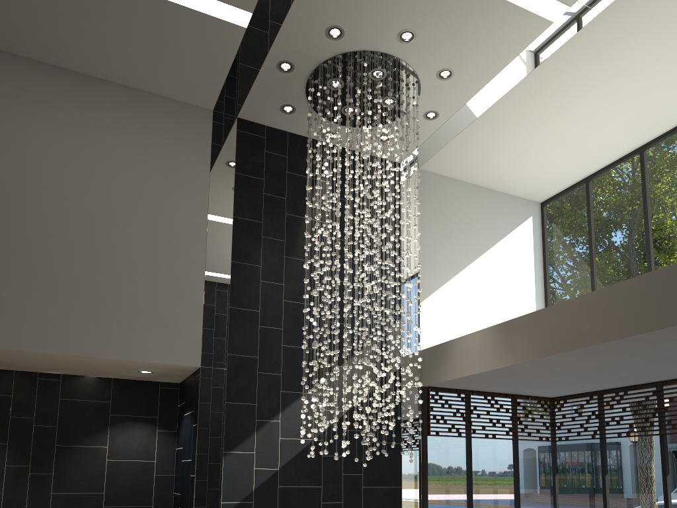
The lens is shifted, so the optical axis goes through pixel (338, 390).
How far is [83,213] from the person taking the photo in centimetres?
606

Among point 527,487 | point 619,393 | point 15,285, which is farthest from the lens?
point 527,487

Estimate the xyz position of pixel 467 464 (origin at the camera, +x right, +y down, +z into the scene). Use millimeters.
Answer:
(1759, 1002, 7756)

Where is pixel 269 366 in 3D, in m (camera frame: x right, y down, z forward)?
(-0.82, -0.29, 6.75)

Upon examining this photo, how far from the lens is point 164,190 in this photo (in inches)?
255

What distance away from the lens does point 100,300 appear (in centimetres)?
603

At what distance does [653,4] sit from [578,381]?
3.90 meters

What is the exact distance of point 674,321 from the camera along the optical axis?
4463 millimetres

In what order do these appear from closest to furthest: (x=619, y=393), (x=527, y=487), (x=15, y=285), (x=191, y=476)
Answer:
1. (x=15, y=285)
2. (x=191, y=476)
3. (x=619, y=393)
4. (x=527, y=487)

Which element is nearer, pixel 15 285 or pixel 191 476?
pixel 15 285

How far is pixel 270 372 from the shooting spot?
22.1 ft

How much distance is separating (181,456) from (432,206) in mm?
4858

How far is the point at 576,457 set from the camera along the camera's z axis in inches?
318

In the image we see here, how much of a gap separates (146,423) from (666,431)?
21.1ft

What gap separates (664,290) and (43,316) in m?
5.72

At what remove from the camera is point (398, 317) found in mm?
7625

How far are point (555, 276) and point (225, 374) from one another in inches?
210

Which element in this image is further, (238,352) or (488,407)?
(488,407)

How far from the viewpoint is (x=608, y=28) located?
5.54 metres

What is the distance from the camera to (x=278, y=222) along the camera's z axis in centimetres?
703

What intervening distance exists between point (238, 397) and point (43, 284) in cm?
232

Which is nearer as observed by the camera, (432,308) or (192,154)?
(192,154)

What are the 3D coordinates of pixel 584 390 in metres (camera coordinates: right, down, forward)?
(3.36, -0.01, 7.77)
